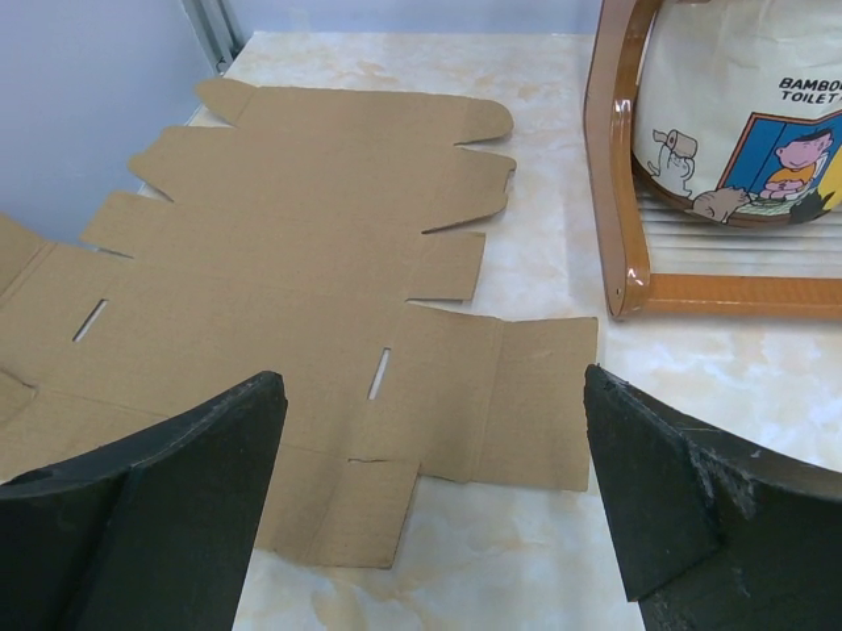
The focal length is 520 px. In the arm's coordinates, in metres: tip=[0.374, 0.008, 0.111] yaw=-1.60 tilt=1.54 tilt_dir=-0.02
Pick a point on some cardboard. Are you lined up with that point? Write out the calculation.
Cardboard: pixel (294, 239)
Going straight down, the gripper lands at: (445, 495)
Error right in the image ~ -0.092 m
Error up in the image ~ 0.154 m
Image right, in the arm's axes = (cos(yaw), sin(yaw)) = (cos(-1.60), sin(-1.60)) = (-0.029, -1.000)
Image up, in the arm's axes = (-sin(yaw), cos(yaw)) = (1.000, -0.029)
Move = error right * image right + error up * image up = -0.092 * (-0.029, -1.000) + 0.154 * (1.000, -0.029) = (0.157, 0.088) m
Target = tip + move = (0.374, 0.008) + (0.157, 0.088) = (0.531, 0.096) m
Length of the move = sqrt(0.157**2 + 0.088**2) = 0.180 m
Lined up (within 0.02 m)? 0.180 >= 0.02, so no
